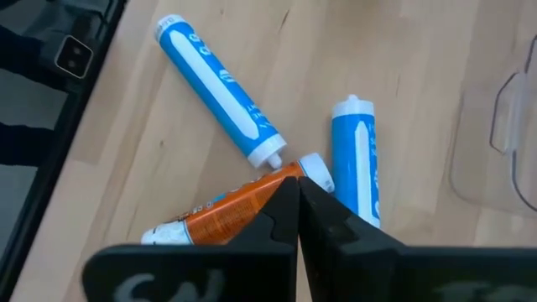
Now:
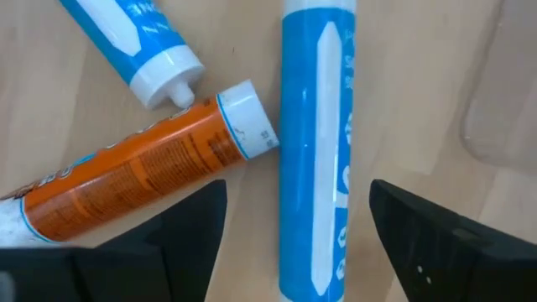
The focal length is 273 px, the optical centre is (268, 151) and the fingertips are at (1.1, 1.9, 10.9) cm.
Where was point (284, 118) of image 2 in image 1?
[336, 174]
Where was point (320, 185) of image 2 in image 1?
[361, 212]
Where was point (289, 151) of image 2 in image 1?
[341, 193]
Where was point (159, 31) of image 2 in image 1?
[267, 126]
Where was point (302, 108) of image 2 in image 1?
[348, 167]
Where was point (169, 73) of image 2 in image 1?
[272, 149]
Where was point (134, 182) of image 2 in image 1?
[251, 209]
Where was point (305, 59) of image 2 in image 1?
[348, 141]
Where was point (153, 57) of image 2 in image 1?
[264, 141]
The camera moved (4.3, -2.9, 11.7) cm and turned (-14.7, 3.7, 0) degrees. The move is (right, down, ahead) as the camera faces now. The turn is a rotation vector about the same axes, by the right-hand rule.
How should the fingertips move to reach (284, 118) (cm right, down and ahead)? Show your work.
Match in image 1: (336, 174)
Lens distortion: small
With the camera's turn undone = (336, 174) rotated by (14.7, -3.7, 0) degrees = (318, 104)
Shift in x = 318 - 284 = 34 px
Pixels from centre = 318 - 268 = 50 px
Depth = (focal length * move right - pixels from centre * move ahead) / shift = (273 * 4.3 - 50 * 11.7) / 34 = (1173.9 - 585) / 34 = 588.9 / 34 = 17.3 cm
Right of the camera = (x - centre x) * depth / focal length = (284 - 268) * 17.3 / 273 = 1.0 cm
Down from the camera = (y - centre y) * depth / focal length = (118 - 151) * 17.3 / 273 = -2.1 cm
From the fingertips = (right, down, depth) - fingertips = (1.0, -2.1, 17.3) - (1.1, 1.9, 10.9) = (-0.1, -4.0, 6.4) cm
Between the fingers? no
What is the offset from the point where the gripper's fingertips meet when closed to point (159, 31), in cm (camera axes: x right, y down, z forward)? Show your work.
Match in image 1: (267, 126)
Lens distortion: small
With the camera's turn undone = (267, 126) rotated by (14.7, -3.7, 0) degrees = (249, 52)
Shift in x = 249 - 159 = 90 px
Pixels from centre = 249 - 268 = -19 px
Depth = (focal length * move right - pixels from centre * move ahead) / shift = (273 * 4.3 - (-19) * 11.7) / 90 = (1173.9 - (-222.3)) / 90 = 1396.2 / 90 = 15.5 cm
Right of the camera = (x - centre x) * depth / focal length = (159 - 268) * 15.5 / 273 = -6.2 cm
Down from the camera = (y - centre y) * depth / focal length = (31 - 151) * 15.5 / 273 = -6.8 cm
From the fingertips = (right, down, depth) - fingertips = (-6.2, -6.8, 15.5) - (1.1, 1.9, 10.9) = (-7.3, -8.7, 4.6) cm
Between the fingers? no
